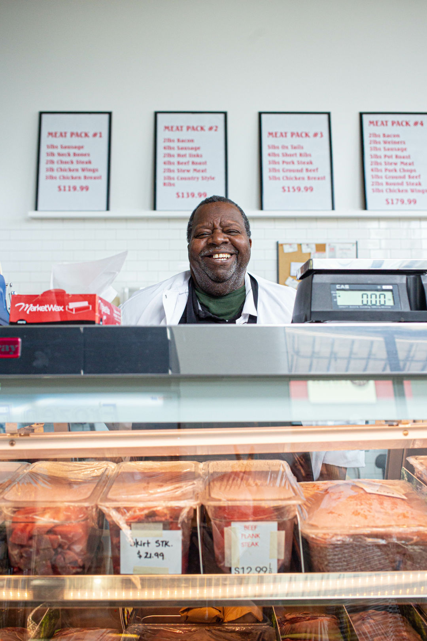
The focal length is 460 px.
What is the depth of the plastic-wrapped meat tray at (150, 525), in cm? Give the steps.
Opposite edges: (150, 461), (150, 574)
Real span ~ 18.6 cm
Apparent span = 574 - 461 = 113 px
Distance from the camera = focal length * real span / apparent span = 460 * 18.6 / 113 = 75.7 cm
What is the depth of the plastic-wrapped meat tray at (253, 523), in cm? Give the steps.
Opposite edges: (253, 460), (253, 573)
Real span ~ 18.9 cm
Apparent span = 573 - 460 = 113 px
Distance from the camera = focal length * real span / apparent span = 460 * 18.9 / 113 = 76.9 cm
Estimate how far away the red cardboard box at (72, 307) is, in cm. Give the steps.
Opposite edges: (10, 309), (120, 309)
Real span ~ 16.0 cm
Apparent span = 120 - 10 = 110 px
Distance from the camera = focal length * real span / apparent span = 460 * 16.0 / 110 = 66.9 cm
